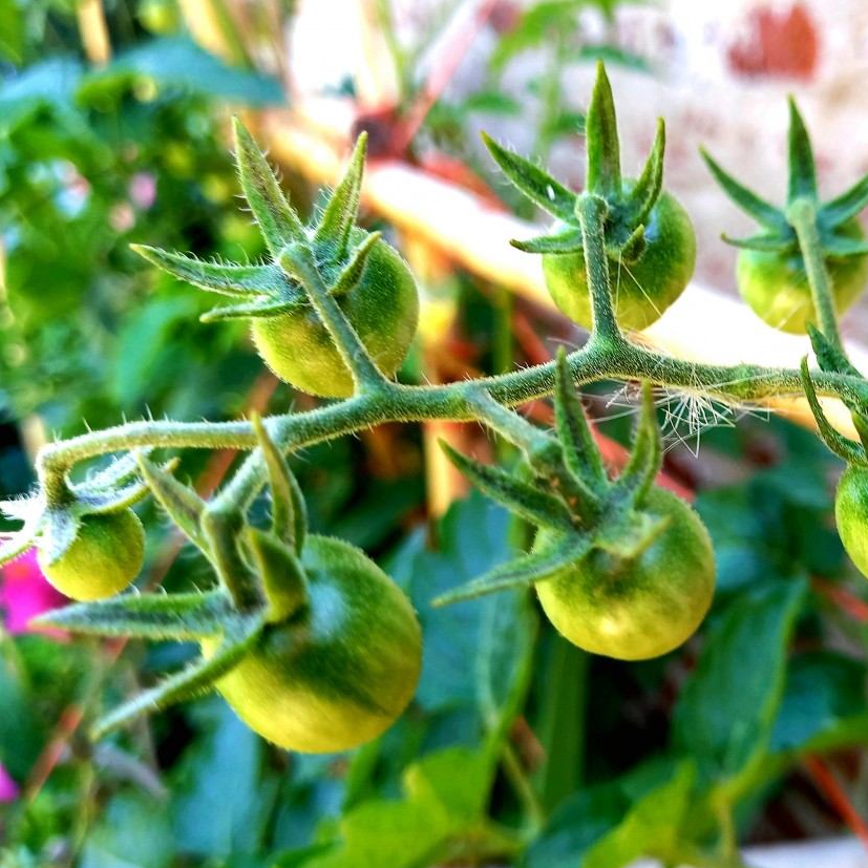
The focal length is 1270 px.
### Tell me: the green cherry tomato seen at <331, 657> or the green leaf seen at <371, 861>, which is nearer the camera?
The green cherry tomato

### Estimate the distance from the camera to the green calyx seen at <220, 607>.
~10.8 centimeters

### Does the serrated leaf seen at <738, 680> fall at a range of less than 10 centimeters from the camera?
Nope

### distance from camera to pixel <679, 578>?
~11.2 centimeters

